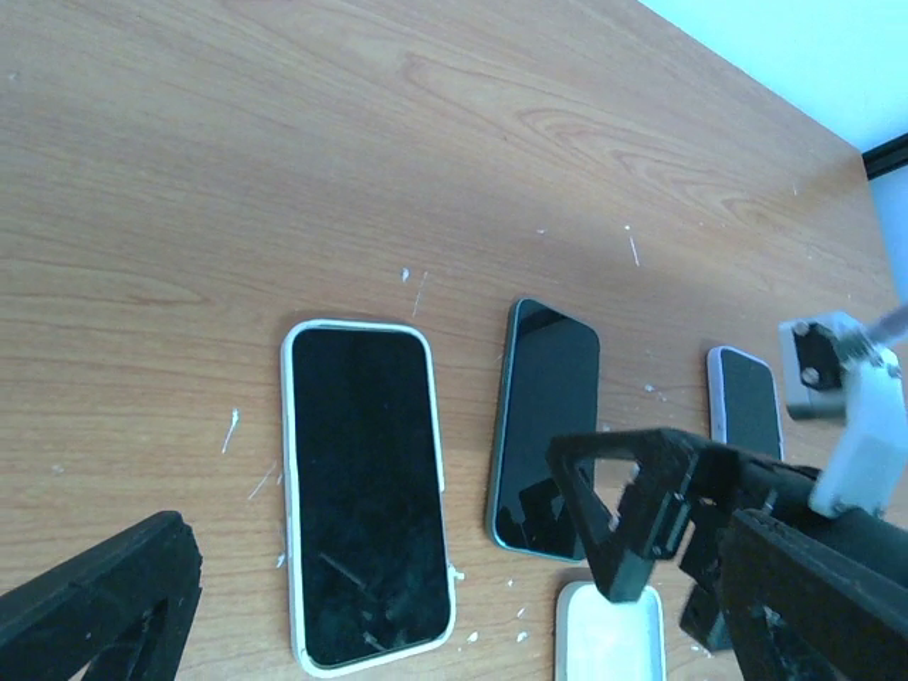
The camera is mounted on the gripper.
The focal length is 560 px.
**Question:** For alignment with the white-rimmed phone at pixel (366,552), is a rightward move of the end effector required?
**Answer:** nope

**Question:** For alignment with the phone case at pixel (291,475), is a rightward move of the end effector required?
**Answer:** nope

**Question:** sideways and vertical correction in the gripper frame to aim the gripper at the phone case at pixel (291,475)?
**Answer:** left 70 mm; down 79 mm

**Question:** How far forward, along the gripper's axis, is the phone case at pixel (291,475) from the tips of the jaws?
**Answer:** 117 mm

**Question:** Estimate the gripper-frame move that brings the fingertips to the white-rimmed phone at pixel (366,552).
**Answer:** left 39 mm; down 114 mm; forward 110 mm

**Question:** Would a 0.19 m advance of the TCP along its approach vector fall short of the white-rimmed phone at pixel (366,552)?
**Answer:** nope

